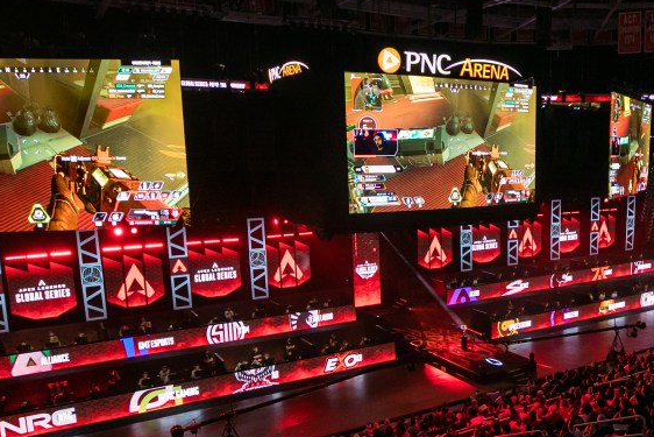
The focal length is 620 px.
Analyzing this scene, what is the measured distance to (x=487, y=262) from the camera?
2731 centimetres

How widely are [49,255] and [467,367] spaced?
13500mm

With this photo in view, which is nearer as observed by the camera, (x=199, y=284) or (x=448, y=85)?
(x=448, y=85)

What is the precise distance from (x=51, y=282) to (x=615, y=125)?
2130 centimetres

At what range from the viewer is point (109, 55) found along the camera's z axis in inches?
762

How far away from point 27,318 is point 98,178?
587 centimetres

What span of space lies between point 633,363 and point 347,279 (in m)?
11.8

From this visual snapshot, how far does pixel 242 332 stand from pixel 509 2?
51.2ft

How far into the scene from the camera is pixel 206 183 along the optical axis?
22.4 m

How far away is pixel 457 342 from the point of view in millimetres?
21560

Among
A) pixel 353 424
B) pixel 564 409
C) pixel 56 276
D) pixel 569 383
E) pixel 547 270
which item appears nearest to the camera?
pixel 564 409

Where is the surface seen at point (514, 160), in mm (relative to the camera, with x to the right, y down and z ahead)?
(5872, -1817, 18548)

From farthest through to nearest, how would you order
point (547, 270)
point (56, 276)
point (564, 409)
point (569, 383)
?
point (547, 270) > point (56, 276) > point (569, 383) > point (564, 409)

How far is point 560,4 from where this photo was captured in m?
22.7

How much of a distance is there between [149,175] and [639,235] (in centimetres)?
2604

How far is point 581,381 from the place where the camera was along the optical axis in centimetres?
1422

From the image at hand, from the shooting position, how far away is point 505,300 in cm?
2564

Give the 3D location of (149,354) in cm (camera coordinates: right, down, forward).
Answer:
(-530, 436, 2088)

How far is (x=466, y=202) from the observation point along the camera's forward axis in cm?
1800

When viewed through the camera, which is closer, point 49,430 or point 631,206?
point 49,430

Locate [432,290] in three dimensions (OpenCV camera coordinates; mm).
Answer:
(4429, 2997, 25030)

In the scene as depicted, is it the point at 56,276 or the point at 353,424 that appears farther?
the point at 56,276

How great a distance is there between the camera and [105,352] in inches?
805
